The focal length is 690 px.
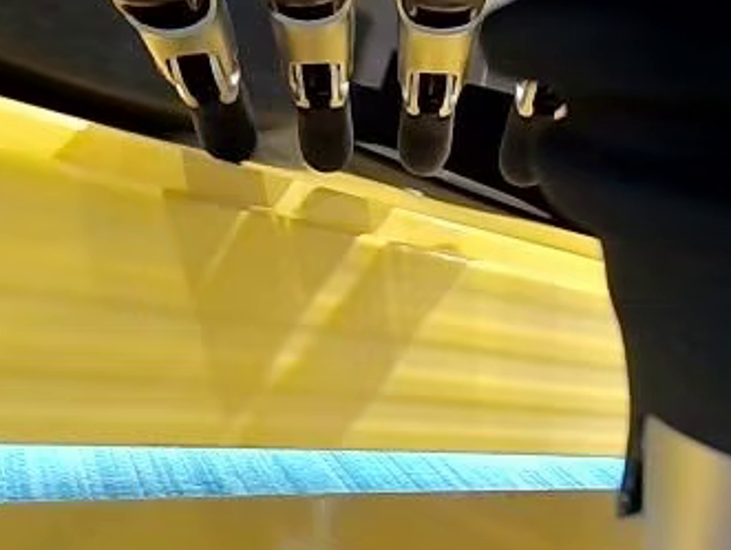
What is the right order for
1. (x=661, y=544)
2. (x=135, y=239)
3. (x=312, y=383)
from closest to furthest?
(x=661, y=544), (x=135, y=239), (x=312, y=383)

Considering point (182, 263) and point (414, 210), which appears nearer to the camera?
point (182, 263)

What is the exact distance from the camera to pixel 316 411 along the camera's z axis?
132 millimetres

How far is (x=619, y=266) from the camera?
0.203ft

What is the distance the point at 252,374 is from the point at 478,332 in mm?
50

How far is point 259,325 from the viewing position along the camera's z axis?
0.394ft

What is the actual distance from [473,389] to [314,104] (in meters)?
0.076

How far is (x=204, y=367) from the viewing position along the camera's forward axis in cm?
11.7

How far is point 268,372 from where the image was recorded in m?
0.124

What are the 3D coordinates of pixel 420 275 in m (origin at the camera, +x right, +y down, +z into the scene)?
(0.011, 0.000, 0.136)

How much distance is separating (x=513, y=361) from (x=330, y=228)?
0.173 feet

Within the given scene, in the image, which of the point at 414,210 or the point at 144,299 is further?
the point at 414,210

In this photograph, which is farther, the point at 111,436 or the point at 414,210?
the point at 414,210

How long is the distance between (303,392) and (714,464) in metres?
0.081

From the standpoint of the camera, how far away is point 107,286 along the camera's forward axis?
104 millimetres

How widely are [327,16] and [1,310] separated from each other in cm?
7.9

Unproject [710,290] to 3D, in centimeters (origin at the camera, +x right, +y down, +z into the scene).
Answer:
(2.7, 0.1, 5.5)

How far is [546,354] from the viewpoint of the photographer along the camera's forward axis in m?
0.155

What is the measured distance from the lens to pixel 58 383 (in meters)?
0.109

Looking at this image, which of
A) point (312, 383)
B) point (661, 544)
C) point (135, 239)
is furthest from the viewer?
point (312, 383)

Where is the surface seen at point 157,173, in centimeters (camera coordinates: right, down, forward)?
(-3.2, -1.6, 10.9)

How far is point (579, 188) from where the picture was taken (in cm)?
6.4

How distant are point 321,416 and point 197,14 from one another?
75 millimetres
